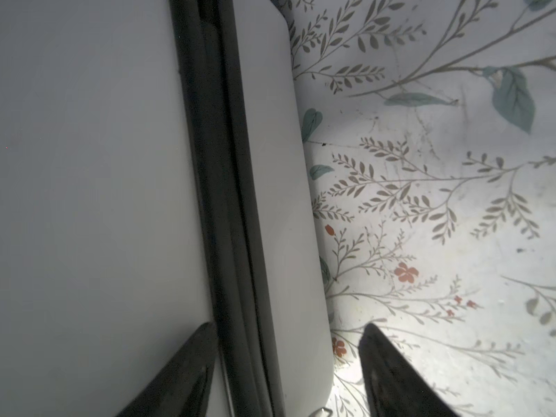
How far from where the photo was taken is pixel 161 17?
9.8 cm

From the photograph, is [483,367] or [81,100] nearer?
[81,100]

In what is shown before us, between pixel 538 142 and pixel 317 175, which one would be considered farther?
pixel 317 175

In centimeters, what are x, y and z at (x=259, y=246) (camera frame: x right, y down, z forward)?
(-1.0, 1.9, 12.6)

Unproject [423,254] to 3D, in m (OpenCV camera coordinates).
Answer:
(0.099, 0.029, 0.155)

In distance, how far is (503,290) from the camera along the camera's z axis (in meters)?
0.130

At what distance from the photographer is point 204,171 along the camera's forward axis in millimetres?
103

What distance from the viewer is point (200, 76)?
10.3 cm

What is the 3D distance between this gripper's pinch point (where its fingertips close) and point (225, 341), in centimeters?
2.7

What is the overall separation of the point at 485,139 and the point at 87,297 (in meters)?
0.197

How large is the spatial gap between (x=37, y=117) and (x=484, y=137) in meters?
0.198

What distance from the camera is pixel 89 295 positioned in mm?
75

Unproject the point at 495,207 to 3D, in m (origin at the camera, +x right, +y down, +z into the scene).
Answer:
(0.125, -0.001, 0.129)

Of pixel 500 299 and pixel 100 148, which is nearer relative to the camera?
pixel 100 148

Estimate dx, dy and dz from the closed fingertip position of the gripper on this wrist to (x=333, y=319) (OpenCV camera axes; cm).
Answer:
(4.6, 4.3, 11.0)

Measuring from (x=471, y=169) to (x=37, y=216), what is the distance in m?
0.196

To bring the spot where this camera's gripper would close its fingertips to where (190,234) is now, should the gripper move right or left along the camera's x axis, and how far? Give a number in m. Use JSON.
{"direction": "left", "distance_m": 0.040}

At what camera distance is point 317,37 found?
0.626 feet

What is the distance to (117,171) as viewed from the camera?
8.3 centimetres

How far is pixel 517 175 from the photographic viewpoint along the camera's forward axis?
0.122 m

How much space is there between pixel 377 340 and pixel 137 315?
3.29 inches

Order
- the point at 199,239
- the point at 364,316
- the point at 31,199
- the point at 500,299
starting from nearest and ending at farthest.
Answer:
the point at 31,199, the point at 199,239, the point at 500,299, the point at 364,316

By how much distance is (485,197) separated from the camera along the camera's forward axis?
0.132m

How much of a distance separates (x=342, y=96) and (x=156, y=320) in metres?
0.181

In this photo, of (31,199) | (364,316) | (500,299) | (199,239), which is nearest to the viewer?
(31,199)

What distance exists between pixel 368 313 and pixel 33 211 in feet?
0.647

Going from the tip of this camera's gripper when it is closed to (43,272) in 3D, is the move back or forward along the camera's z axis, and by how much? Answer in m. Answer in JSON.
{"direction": "back", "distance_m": 0.028}
